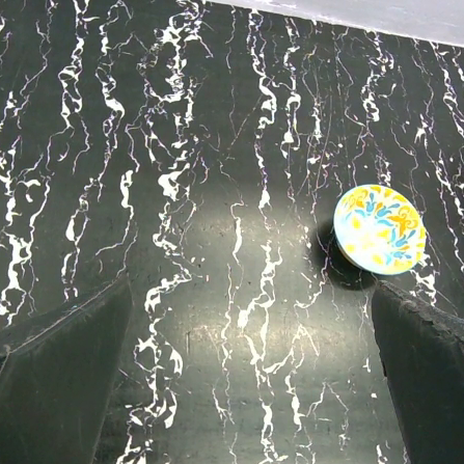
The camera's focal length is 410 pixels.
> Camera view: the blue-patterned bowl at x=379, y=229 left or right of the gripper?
Compared with the jaws, the blue-patterned bowl at x=379, y=229 is off to the right.
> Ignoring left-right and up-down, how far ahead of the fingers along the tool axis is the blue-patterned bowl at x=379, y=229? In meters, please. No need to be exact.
Only counting the approach direction, the blue-patterned bowl at x=379, y=229 is forward of the fingertip plane by 0.28 meters.
